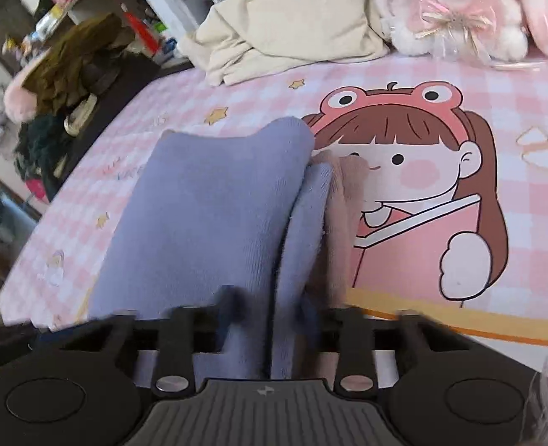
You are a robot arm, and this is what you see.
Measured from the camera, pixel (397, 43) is 11.2 in away.
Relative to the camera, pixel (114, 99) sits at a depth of 23.2 in.
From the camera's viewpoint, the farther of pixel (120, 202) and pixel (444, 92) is pixel (120, 202).
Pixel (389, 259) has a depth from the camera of 7.3 in.
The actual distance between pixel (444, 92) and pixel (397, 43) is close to 3.6 in.
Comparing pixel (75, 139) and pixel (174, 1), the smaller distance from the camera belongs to pixel (174, 1).
